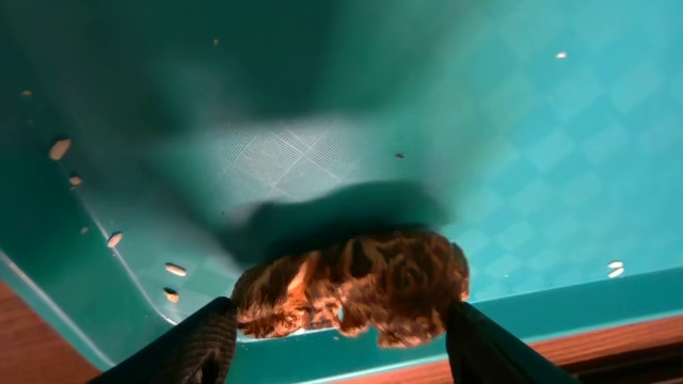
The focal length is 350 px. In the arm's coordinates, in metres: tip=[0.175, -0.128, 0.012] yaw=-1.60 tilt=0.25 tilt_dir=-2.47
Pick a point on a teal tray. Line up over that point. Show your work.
Teal tray: at (269, 121)
Where the gripper would land: (337, 304)
Error right in the picture ~ -0.013 m
Error up in the picture ~ 0.049 m
Picture right, in the arm's axes = (cos(yaw), sin(yaw)) = (cos(-1.60), sin(-1.60)) = (-0.029, -1.000)
Picture up, in the arm's axes = (-sin(yaw), cos(yaw)) = (1.000, -0.029)
Move = error right * picture right + error up * picture up = -0.013 * (-0.029, -1.000) + 0.049 * (1.000, -0.029) = (0.049, 0.012) m
Goal = tip + move = (0.175, -0.128) + (0.049, 0.012) = (0.224, -0.116) m
Distance to move = sqrt(0.049**2 + 0.012**2) = 0.050 m
Lined up before moving (within 0.02 m)? 0.050 >= 0.02, so no
